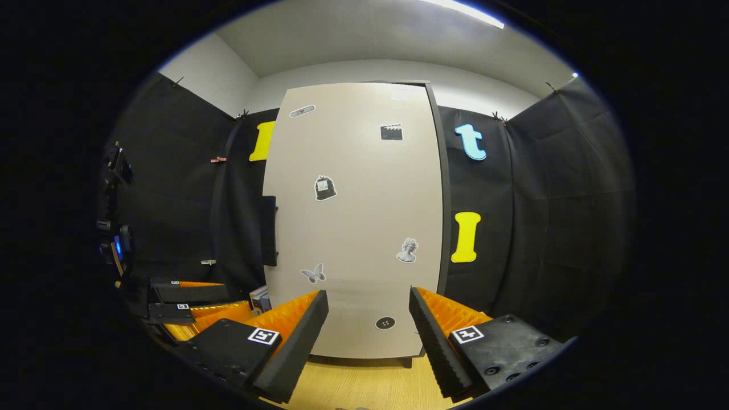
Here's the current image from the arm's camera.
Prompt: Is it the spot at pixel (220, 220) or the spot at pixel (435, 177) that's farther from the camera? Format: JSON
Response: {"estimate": "spot at pixel (220, 220)"}

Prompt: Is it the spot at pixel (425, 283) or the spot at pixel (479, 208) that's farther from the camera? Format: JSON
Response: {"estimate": "spot at pixel (479, 208)"}

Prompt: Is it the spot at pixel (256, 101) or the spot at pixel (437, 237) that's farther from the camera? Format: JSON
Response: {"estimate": "spot at pixel (256, 101)"}

